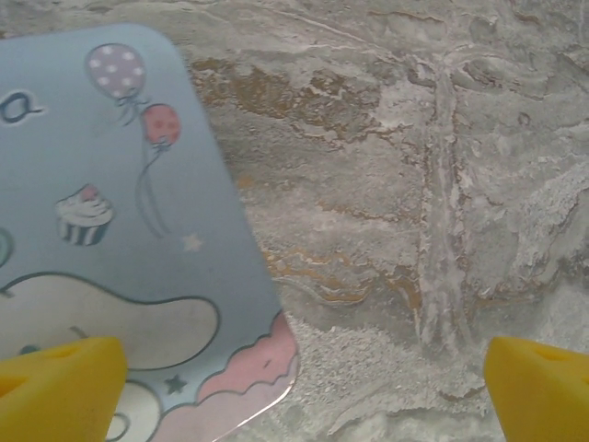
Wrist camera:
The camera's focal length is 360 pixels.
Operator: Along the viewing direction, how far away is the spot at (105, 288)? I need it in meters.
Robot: 0.100m.
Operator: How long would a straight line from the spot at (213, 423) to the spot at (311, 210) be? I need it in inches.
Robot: 5.0in.
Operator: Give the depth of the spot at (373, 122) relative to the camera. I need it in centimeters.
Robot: 23.3cm.
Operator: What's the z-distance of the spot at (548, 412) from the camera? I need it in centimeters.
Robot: 7.1cm.
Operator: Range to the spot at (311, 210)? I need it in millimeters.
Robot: 210mm.
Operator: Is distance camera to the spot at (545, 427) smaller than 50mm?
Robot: No.
